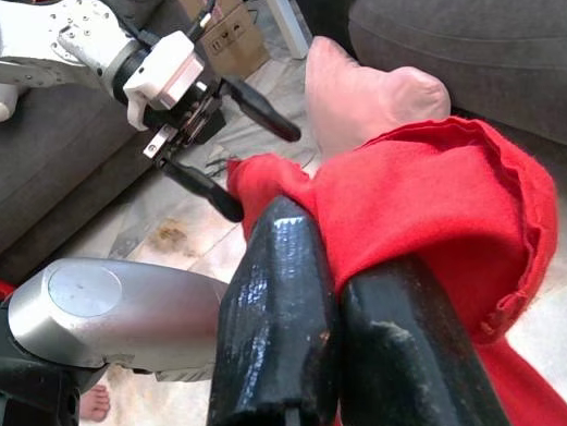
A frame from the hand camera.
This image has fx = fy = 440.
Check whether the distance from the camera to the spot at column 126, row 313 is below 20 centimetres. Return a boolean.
false
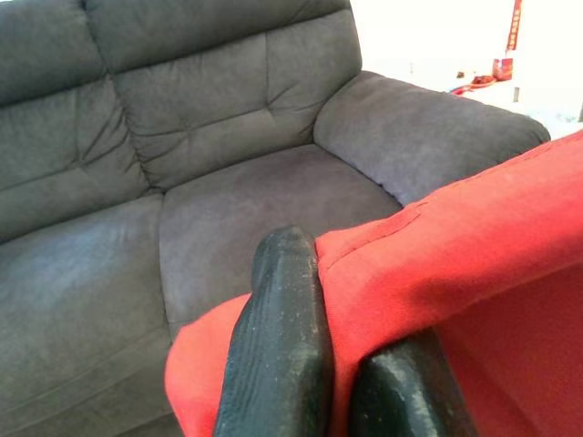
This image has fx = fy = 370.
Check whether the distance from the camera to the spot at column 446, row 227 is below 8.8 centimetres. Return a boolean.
true
